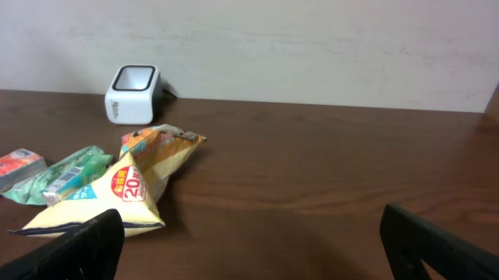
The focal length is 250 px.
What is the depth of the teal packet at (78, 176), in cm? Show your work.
Physical size ≈ 9.8 cm
Opposite edges: (44, 198), (112, 156)
Size in the image = √((112 − 44)² + (198 − 156)²) = 80 px
Distance = focal length × physical size / size in the image = 250 × 9.8 / 80 = 30.6 cm
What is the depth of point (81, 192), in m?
0.233
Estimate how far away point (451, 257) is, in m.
0.064
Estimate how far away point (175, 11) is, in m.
0.518
